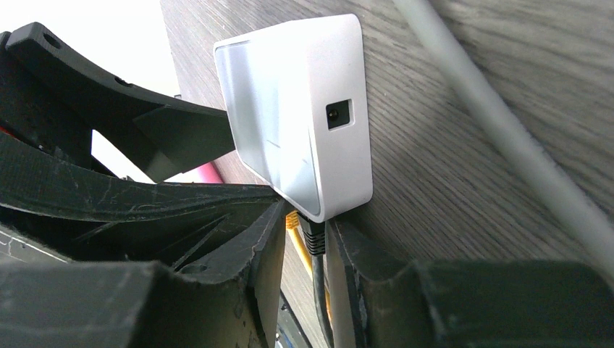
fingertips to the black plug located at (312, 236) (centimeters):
1.4
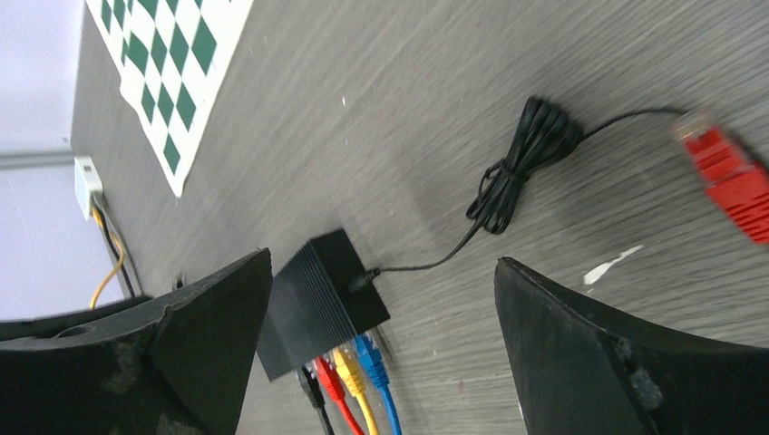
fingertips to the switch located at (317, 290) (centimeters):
10.8
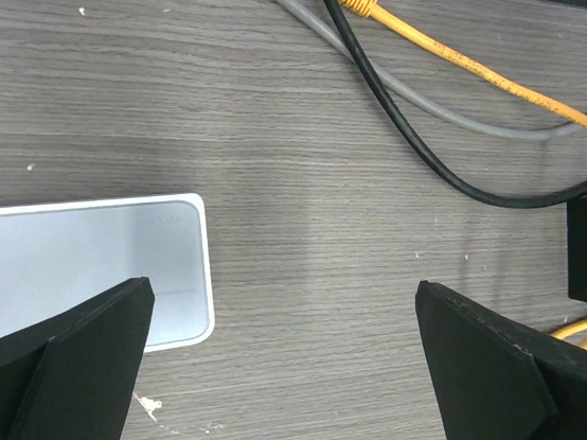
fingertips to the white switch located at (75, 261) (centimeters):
9.7
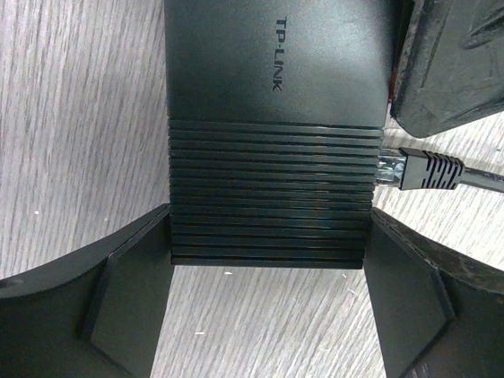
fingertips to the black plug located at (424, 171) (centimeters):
6.0
